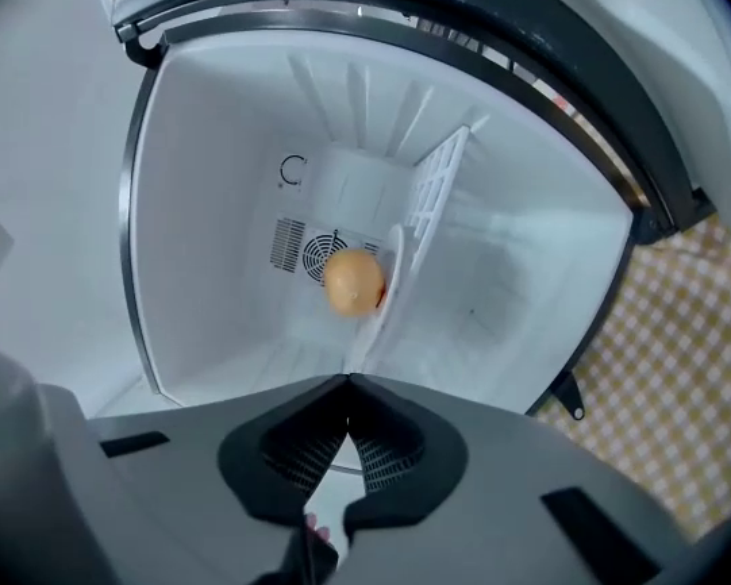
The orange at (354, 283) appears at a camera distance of 6.8 inches.
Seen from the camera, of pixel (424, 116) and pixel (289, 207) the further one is pixel (289, 207).
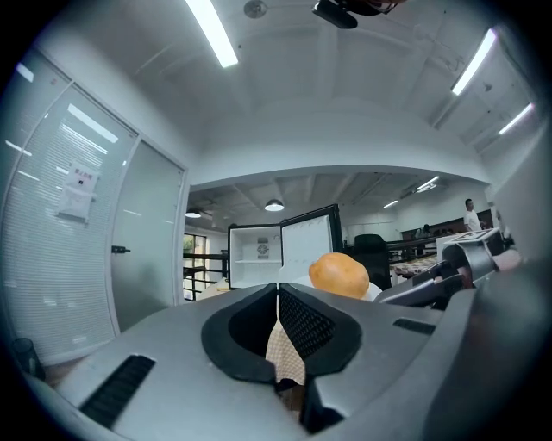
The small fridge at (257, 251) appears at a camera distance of 42.4 inches.
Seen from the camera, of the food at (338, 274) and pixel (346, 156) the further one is pixel (346, 156).
